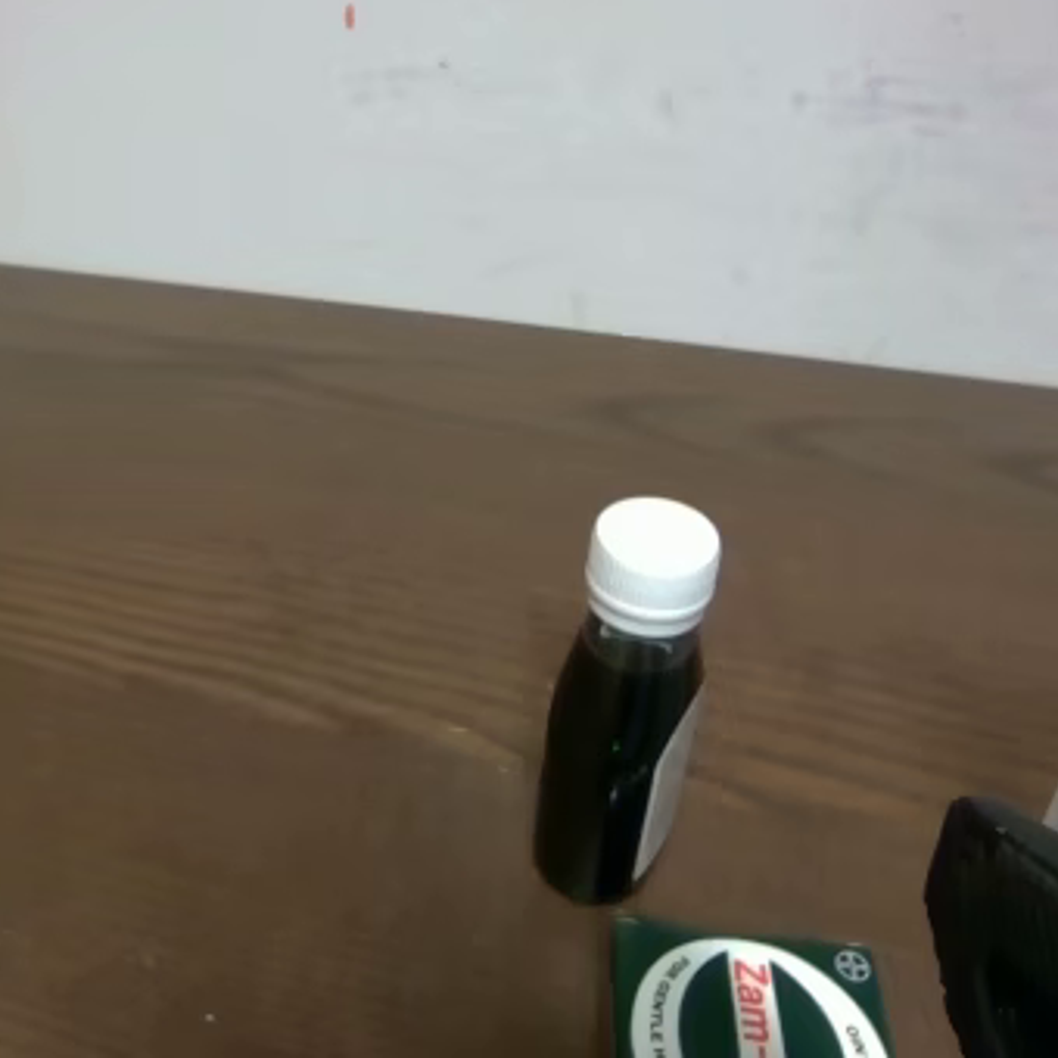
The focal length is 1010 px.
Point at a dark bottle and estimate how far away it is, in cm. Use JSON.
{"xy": [633, 670], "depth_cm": 24.1}
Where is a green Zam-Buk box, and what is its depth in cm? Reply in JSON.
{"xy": [717, 997], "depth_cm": 22.8}
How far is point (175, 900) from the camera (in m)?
0.28
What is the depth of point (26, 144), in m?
0.64
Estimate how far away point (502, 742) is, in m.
0.33
